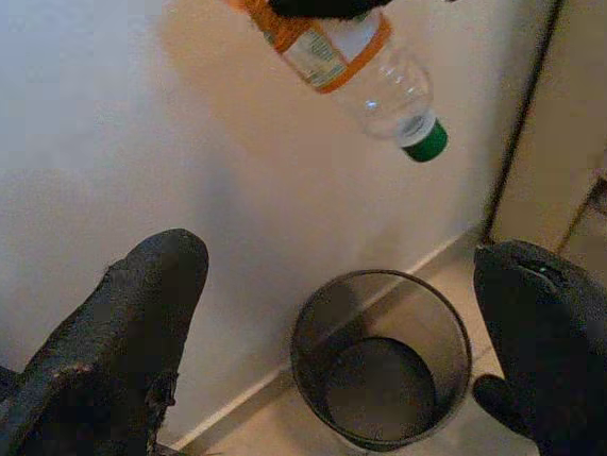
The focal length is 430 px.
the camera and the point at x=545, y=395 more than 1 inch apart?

Yep.

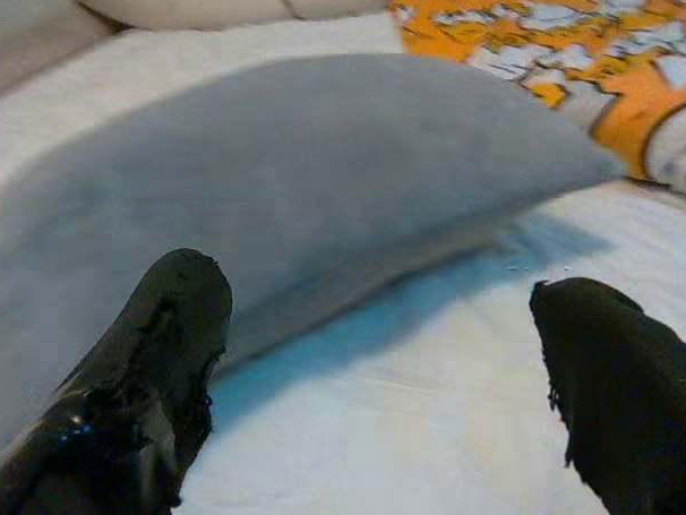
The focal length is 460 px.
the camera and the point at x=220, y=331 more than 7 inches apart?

Nope.

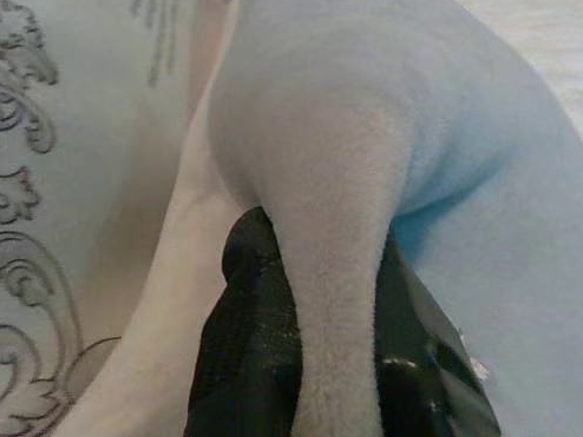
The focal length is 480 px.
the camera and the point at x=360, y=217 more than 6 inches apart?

Nope.

